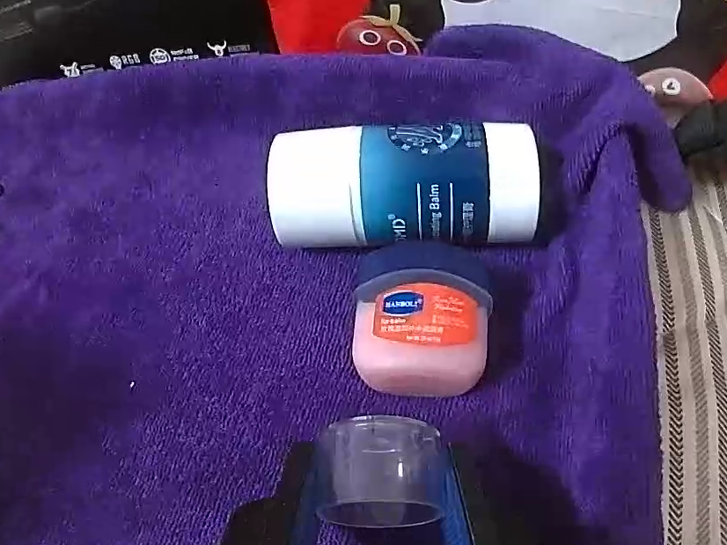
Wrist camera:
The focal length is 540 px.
How far away does the white cap seen at (313,169) sit from the point where this was shot? Use centimetres. A rough figure will do. The white cap seen at (313,169) sits about 14 cm away.
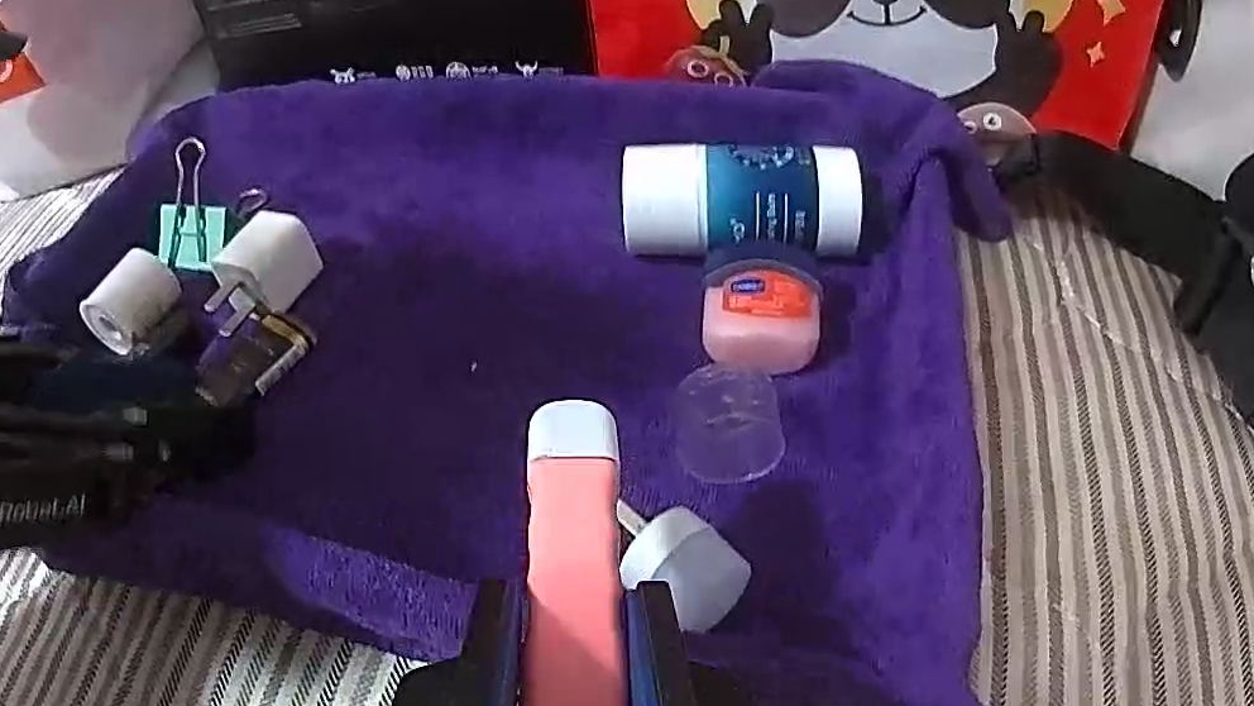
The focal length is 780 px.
How far away does the purple towel seen at (483,291) sit from the point where this was shot? Use centimetres. A rough figure will do. The purple towel seen at (483,291) sits about 26 cm away.
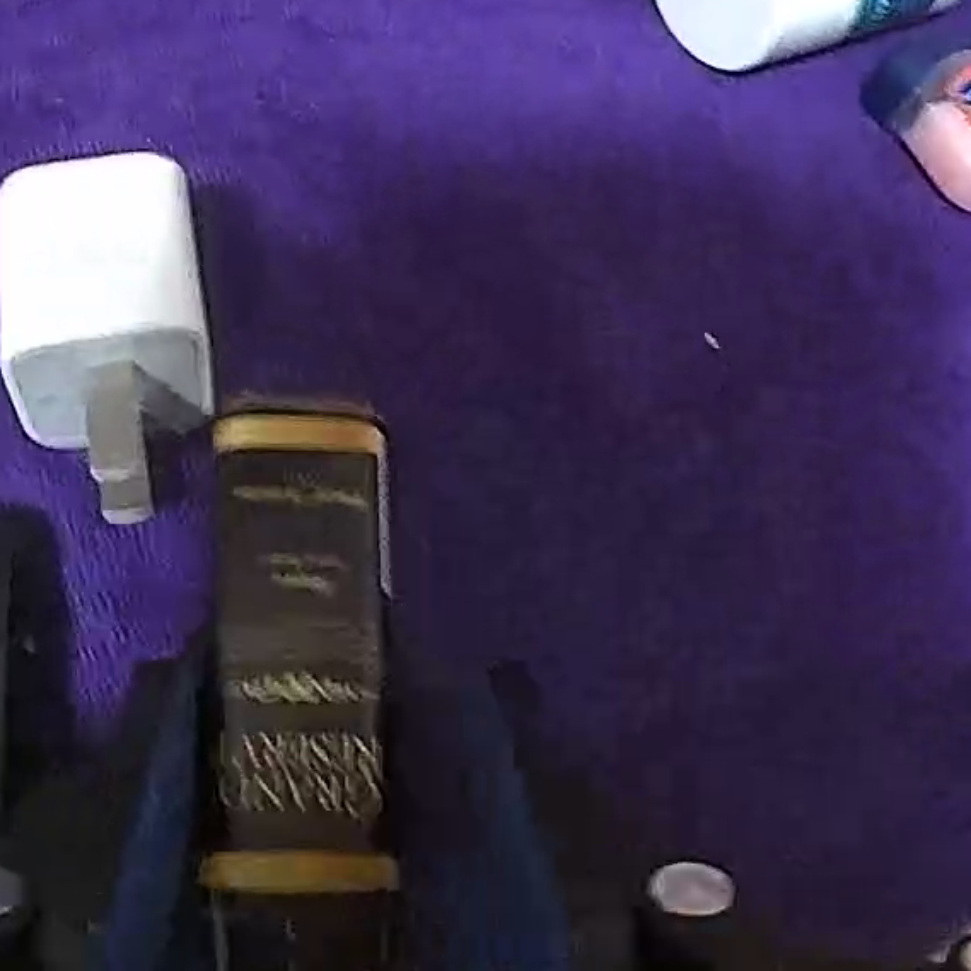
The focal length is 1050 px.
How far away does the white USB plug sit from the point where this was shot? Use centimetres. A rough figure will do. The white USB plug sits about 13 cm away.
